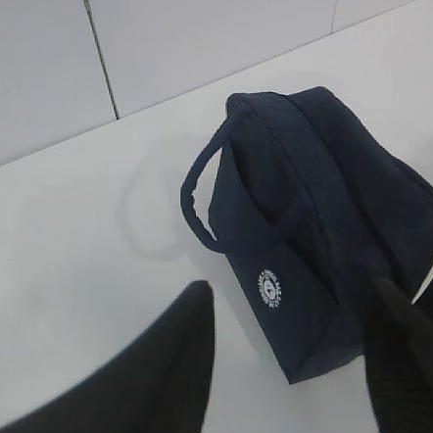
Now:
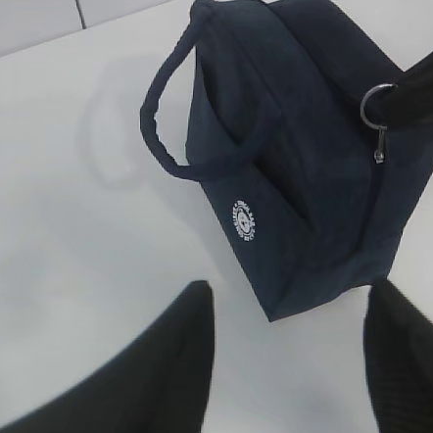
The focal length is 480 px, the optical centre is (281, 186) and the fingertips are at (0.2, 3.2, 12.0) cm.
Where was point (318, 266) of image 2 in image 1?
[340, 339]
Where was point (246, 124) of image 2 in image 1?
[279, 207]
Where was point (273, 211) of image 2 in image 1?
[302, 283]
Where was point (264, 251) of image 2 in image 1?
[289, 318]
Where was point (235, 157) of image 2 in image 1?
[269, 234]
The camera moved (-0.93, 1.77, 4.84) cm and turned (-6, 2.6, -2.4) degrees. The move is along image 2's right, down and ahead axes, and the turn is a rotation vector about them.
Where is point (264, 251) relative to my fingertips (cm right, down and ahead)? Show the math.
In image 1: (289, 318)
Lens distortion: small, but the shift is too small to rely on once the turn is undone
Depth by eye ≈ 37.2 cm
Right of the camera = (x - centre x) × depth / focal length = (264 - 281) × 37.2 / 480 = -1.3 cm
Down from the camera = (y - centre y) × depth / focal length = (251 - 186) × 37.2 / 480 = 5.0 cm
From the fingertips = (right, down, depth) - fingertips = (-1.3, 5.0, 37.2) - (0.2, 3.2, 12.0) = (-1.5, 1.8, 25.2) cm
Is that point where the fingertips would close? no
